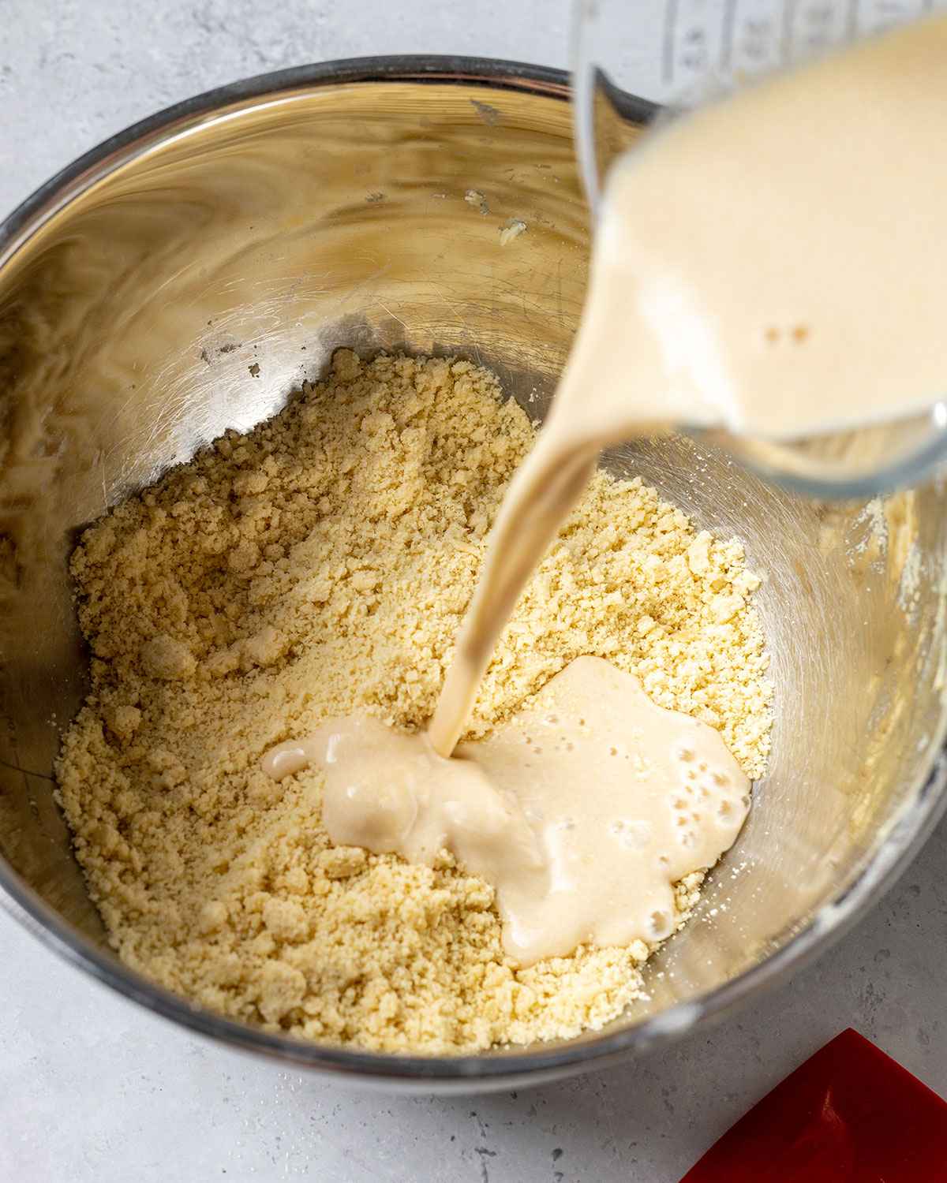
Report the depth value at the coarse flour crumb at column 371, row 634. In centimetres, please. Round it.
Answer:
About 41 centimetres.
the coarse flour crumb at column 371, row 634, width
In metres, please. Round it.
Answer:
About 0.16 metres.
